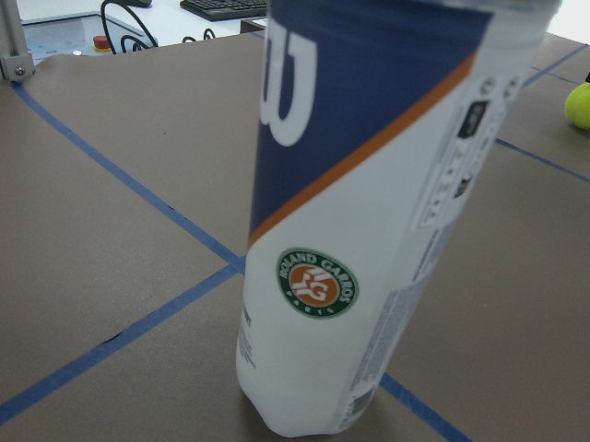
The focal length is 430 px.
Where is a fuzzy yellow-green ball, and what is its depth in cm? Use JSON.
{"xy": [578, 98], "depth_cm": 58.6}
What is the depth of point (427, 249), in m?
0.133
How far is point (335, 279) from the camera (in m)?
0.137
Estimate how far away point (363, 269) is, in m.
0.132
